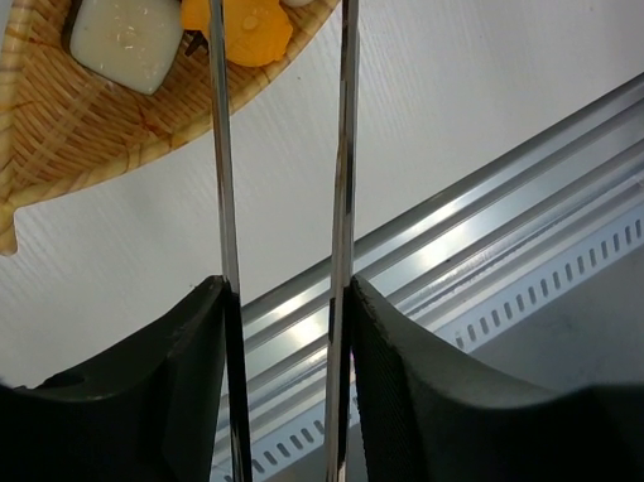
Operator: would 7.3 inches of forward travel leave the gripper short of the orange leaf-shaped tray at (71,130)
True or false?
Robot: false
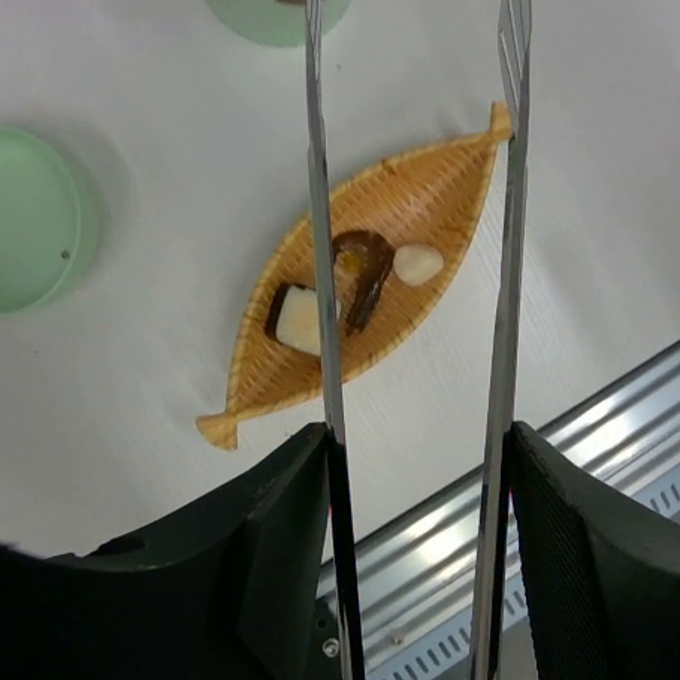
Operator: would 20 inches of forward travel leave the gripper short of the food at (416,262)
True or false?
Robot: false
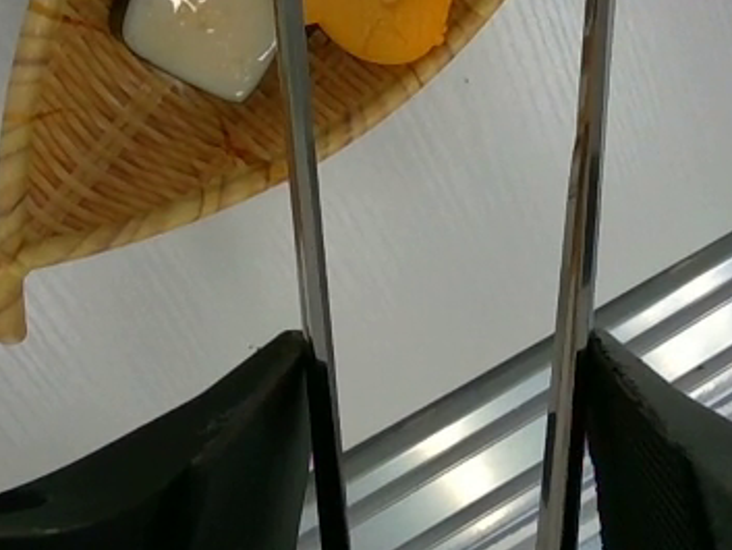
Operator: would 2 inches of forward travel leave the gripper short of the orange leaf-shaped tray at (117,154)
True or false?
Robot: true
